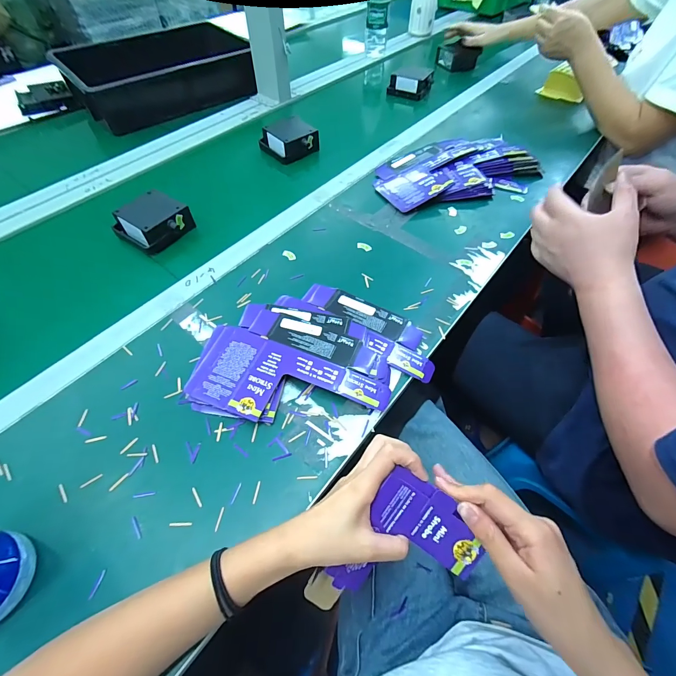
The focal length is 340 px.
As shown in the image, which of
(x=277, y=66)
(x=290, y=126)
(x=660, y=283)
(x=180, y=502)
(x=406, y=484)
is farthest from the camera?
(x=277, y=66)

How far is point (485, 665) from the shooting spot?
1.063ft

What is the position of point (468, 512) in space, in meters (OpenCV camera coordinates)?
(0.103, 0.138, 0.269)

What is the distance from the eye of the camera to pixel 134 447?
13.84 inches

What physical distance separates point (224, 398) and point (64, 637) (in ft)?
0.671

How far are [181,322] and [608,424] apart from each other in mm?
506

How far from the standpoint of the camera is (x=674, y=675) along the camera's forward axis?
77.3 cm

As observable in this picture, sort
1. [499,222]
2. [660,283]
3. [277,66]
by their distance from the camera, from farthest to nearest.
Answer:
[277,66] > [499,222] > [660,283]

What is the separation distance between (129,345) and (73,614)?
262 millimetres

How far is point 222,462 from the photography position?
1.131 ft

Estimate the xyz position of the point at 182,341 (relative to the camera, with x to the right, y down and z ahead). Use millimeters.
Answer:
(-195, 4, 426)

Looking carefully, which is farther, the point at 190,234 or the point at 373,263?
the point at 190,234

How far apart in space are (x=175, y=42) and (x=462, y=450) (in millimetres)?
1140

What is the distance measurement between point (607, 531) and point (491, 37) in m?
1.098

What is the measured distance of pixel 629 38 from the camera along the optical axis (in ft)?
3.118

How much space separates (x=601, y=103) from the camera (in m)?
0.686

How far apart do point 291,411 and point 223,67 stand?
82.0 cm

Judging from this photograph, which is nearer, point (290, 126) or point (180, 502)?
point (180, 502)

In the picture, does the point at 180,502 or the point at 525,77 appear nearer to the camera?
the point at 180,502

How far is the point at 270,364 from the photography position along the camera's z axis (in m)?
0.390

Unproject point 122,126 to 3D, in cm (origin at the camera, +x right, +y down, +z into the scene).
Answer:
(-45.9, -45.1, 72.6)

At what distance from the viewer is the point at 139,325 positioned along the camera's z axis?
44.0 centimetres

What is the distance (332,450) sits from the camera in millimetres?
354
